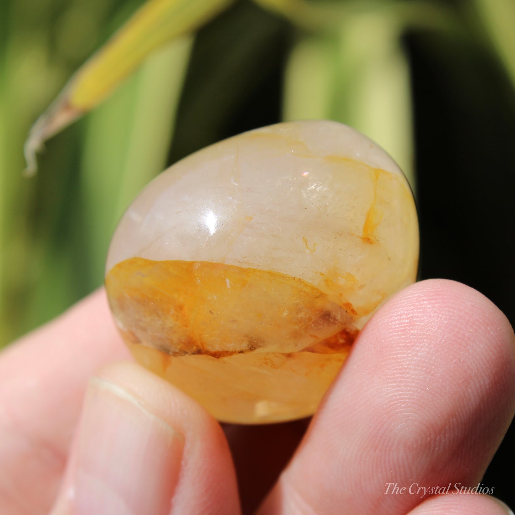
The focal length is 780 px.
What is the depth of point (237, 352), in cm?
8.6
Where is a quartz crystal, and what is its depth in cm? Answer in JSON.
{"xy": [262, 264], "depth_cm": 8.5}
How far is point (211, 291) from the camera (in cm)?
8.5
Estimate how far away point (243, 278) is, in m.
0.085
